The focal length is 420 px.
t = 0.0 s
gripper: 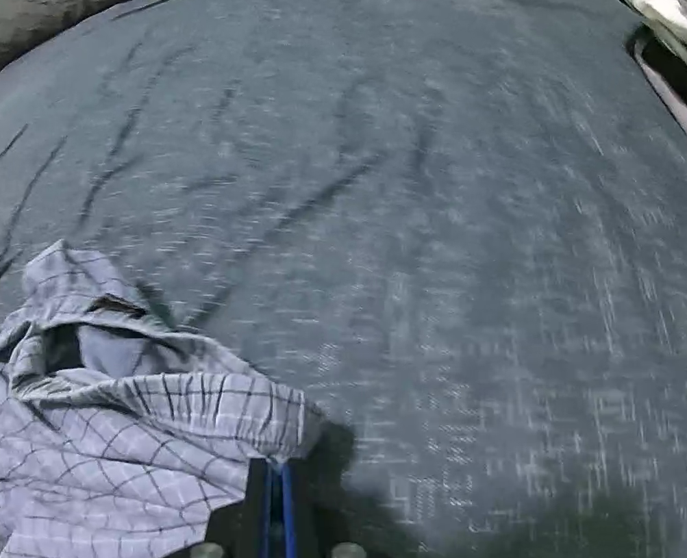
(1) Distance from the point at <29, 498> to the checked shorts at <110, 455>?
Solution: 6.3 cm.
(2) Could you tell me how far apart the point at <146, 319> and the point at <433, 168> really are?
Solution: 19.1 cm.
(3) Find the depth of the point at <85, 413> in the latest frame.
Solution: 13.9 cm.
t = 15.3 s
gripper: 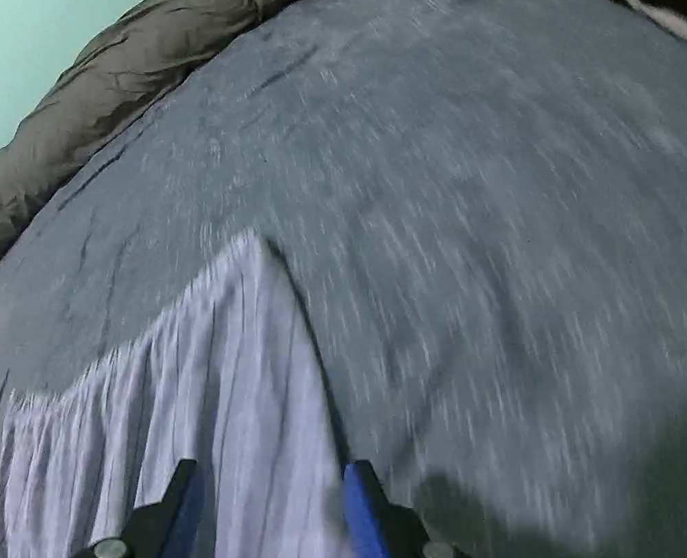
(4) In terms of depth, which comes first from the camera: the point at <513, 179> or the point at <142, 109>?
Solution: The point at <513, 179>.
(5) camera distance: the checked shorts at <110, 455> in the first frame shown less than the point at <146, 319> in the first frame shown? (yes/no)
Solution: Yes.
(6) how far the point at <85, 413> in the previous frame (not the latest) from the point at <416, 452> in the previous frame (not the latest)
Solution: 13.6 cm.
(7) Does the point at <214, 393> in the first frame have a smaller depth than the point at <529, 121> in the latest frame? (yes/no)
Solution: Yes.
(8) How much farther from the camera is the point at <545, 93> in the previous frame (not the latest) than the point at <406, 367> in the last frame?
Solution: 12.3 cm.
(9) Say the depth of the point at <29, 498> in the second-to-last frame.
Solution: 13.4 cm.
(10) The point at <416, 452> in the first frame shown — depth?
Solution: 15.6 cm.
